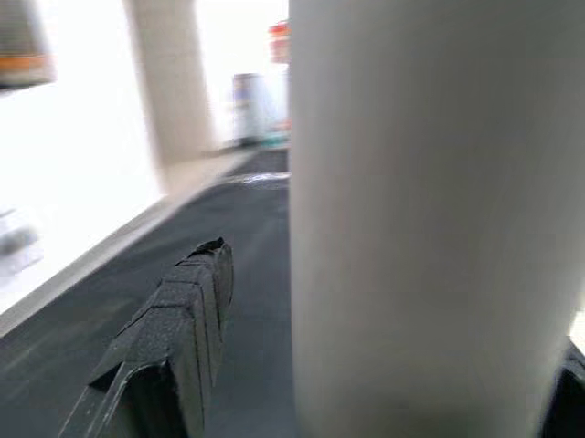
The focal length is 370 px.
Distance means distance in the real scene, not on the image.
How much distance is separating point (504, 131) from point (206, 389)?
0.068m

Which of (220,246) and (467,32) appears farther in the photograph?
(220,246)

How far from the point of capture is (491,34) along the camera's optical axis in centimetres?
3.6

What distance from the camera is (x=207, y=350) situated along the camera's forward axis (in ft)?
0.246

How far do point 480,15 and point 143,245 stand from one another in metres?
0.488

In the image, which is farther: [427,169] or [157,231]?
[157,231]

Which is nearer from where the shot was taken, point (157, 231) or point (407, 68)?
point (407, 68)

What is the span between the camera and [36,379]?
0.275 meters

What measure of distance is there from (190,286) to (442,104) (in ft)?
0.192

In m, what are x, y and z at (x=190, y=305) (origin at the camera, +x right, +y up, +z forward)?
(-0.020, -0.017, 0.070)

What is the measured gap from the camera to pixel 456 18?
0.036 meters

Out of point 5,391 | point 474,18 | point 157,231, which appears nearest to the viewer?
point 474,18

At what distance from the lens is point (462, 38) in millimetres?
36

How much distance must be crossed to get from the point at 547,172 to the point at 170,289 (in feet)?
0.218

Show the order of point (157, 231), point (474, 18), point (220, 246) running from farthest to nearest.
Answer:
point (157, 231) → point (220, 246) → point (474, 18)

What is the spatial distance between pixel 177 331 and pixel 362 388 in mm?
33

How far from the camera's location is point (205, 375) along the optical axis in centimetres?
7.3

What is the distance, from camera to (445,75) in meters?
0.038

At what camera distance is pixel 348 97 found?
41mm

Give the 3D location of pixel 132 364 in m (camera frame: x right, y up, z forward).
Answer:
(-0.026, -0.025, 0.060)

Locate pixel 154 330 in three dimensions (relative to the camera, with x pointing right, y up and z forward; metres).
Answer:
(-0.025, -0.021, 0.065)

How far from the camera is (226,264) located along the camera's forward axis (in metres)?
0.097
